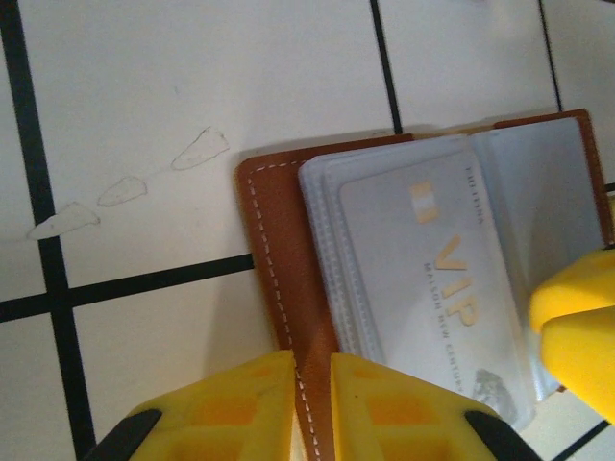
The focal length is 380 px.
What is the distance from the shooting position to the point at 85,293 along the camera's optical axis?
7.9cm

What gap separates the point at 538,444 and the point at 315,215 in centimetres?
13.0

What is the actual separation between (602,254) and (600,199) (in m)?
0.05

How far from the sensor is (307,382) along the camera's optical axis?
0.10 meters

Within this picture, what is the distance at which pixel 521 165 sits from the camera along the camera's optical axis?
140mm

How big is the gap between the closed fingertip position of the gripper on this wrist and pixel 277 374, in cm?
1.8

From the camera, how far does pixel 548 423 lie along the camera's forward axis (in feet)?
0.48

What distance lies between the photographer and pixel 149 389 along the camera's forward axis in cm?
8.3

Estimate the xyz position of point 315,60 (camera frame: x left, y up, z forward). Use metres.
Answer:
(-0.003, 0.051, 0.112)

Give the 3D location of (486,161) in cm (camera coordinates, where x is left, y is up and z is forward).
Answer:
(-6.3, 2.5, 13.1)

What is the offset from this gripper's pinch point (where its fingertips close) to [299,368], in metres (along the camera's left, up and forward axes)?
(0.003, 0.000, 0.002)

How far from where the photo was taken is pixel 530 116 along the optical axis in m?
0.16

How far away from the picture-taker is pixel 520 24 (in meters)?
0.16

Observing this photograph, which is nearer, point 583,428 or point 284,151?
point 284,151

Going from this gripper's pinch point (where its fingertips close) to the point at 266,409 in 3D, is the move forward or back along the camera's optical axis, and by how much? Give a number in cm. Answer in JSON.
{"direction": "back", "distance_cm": 2.8}

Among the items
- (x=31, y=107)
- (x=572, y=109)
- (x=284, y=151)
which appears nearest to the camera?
(x=31, y=107)

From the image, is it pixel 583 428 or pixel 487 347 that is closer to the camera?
pixel 487 347

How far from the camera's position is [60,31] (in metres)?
0.08

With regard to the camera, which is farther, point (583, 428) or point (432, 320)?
point (583, 428)

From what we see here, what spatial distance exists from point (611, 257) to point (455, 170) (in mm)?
64

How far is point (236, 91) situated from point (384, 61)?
0.05 metres

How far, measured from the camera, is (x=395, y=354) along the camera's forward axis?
0.328 feet

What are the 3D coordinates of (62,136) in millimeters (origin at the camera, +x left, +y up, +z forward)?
(52, 20, 80)

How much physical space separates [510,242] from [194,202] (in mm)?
108

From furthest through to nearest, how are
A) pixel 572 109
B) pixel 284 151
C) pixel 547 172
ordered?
pixel 572 109
pixel 547 172
pixel 284 151

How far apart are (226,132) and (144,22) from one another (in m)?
0.03

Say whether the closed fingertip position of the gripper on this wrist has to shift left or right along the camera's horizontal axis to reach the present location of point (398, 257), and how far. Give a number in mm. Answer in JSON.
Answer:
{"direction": "right", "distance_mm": 23}
